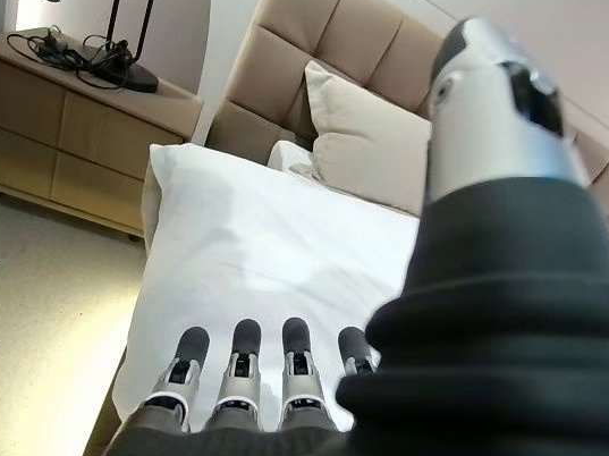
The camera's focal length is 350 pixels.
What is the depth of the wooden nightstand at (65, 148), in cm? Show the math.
True span ≈ 29.5 cm
Endpoints: (47, 207), (86, 85)
Span in pixels = √((86 - 47)² + (207 - 85)²) = 128 px
Depth = focal length × true span / span in pixels = 350 × 29.5 / 128 = 80.7 cm
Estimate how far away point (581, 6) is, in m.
1.035
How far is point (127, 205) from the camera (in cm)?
83.8
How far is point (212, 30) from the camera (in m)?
0.963
